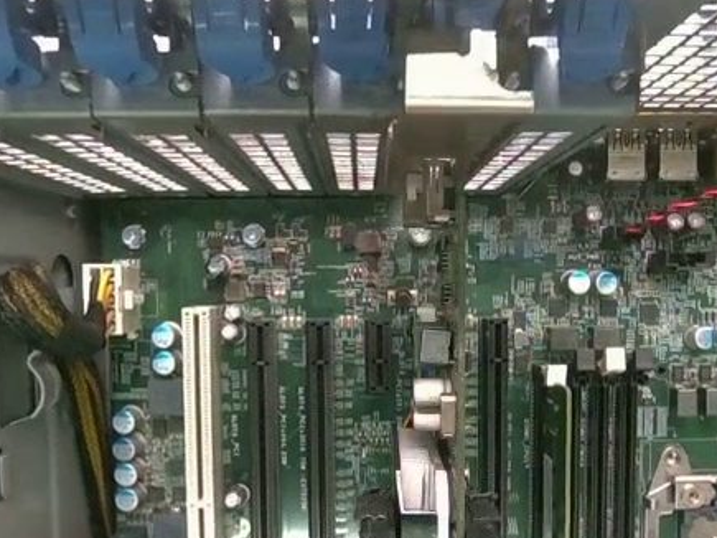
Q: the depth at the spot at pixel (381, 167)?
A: 7.0 in
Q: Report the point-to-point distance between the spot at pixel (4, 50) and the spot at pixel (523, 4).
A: 3.5 in
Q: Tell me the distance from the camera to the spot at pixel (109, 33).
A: 4.3 in
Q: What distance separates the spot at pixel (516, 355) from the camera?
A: 8.9 in
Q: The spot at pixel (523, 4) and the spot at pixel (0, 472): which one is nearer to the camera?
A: The spot at pixel (523, 4)
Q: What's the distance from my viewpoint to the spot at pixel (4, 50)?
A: 4.4 in
